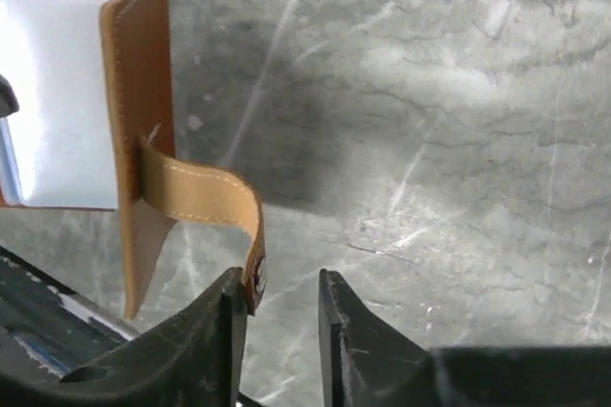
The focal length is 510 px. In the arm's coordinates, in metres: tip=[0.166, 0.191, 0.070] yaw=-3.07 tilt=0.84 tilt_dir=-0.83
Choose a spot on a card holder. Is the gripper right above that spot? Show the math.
Card holder: at (55, 24)
Spot straight below the gripper: (381, 231)
Error right in the picture: about -0.095 m
Error up in the picture: about 0.077 m
Picture right, in the arm's axes = (cos(yaw), sin(yaw)) = (cos(-3.07), sin(-3.07)) = (-0.997, -0.072)
Picture up, in the arm's axes = (-sin(yaw), cos(yaw)) = (0.072, -0.997)
Move = error right * picture right + error up * picture up = -0.095 * (-0.997, -0.072) + 0.077 * (0.072, -0.997) = (0.100, -0.070) m
New position = tip + move = (0.166, 0.191) + (0.100, -0.070) = (0.266, 0.121) m
Distance to move = sqrt(0.100^2 + (-0.070)^2) = 0.122 m
Lined up (within 0.02 m)? 0.122 >= 0.02, so no
